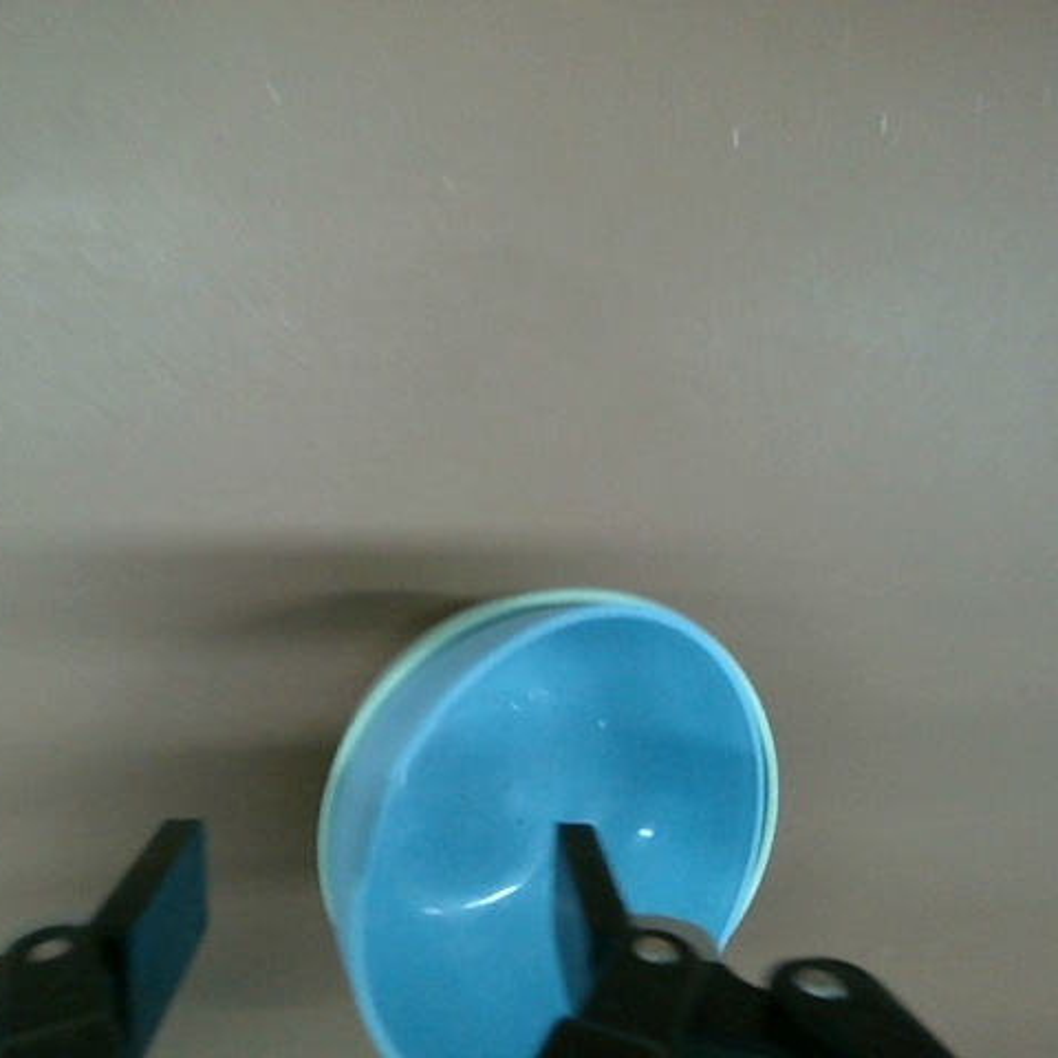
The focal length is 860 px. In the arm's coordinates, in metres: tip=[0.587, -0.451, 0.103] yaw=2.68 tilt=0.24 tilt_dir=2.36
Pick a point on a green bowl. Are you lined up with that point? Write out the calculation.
Green bowl: pixel (344, 754)
Spot straight below the gripper: (322, 686)
Gap right in the picture ≈ 0.004 m
Gap up in the picture ≈ -0.015 m
Picture right, in the arm's axes = (cos(yaw), sin(yaw)) = (cos(2.68), sin(2.68)) = (-0.895, 0.445)
Picture up, in the arm's axes = (-sin(yaw), cos(yaw)) = (-0.445, -0.895)
Move = gap right × picture right + gap up × picture up = 0.004 × (-0.895, 0.445) + (-0.015) × (-0.445, -0.895) = (0.003, 0.015) m
Target = tip + move = (0.587, -0.451) + (0.003, 0.015) = (0.590, -0.436) m
Length of the move = √(0.003² + 0.015²) = 0.015 m
Lined up (within 0.02 m)? 0.015 < 0.02, so yes
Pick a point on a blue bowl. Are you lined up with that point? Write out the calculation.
Blue bowl: pixel (583, 759)
Spot straight below the gripper: (322, 686)
Gap right in the picture ≈ 0.078 m
Gap up in the picture ≈ -0.024 m
Picture right, in the arm's axes = (cos(yaw), sin(yaw)) = (cos(2.68), sin(2.68)) = (-0.895, 0.445)
Picture up, in the arm's axes = (-sin(yaw), cos(yaw)) = (-0.445, -0.895)
Move = gap right × picture right + gap up × picture up = 0.078 × (-0.895, 0.445) + (-0.024) × (-0.445, -0.895) = (-0.059, 0.056) m
Target = tip + move = (0.587, -0.451) + (-0.059, 0.056) = (0.528, -0.395) m
Length of the move = √((-0.059)² + 0.056²) = 0.081 m
Lined up (within 0.02 m)? 0.081 ≥ 0.02, so no
